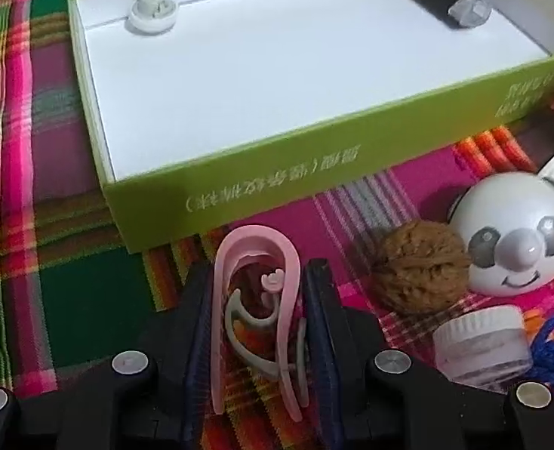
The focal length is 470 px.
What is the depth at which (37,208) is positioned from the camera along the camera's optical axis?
6.15 inches

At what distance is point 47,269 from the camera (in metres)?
0.144

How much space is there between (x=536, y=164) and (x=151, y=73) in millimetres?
175

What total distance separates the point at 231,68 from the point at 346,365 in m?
0.156

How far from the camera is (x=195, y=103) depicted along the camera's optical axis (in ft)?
0.611

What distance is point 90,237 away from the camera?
0.151m

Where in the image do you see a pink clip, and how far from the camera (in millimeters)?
[253, 306], 118 millimeters

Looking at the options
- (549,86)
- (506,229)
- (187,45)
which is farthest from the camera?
(187,45)

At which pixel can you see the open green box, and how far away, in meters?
(333,161), 0.150 meters

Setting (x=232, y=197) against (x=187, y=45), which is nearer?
(x=232, y=197)

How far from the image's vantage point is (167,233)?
0.475 feet

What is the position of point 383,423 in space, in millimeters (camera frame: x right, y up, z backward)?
(18, -34, -71)

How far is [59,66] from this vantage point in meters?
0.199

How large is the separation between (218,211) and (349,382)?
3.23 inches

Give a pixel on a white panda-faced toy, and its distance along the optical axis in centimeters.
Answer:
(515,237), 13.2 centimeters

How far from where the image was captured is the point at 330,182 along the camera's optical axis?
0.160 metres

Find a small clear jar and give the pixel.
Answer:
(481, 347)

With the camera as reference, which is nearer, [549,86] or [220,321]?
[220,321]

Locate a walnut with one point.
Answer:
(417, 272)

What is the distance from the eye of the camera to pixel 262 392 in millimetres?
128

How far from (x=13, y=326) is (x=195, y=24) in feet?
0.547

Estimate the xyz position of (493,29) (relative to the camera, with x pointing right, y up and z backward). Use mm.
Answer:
(126, 107, -228)
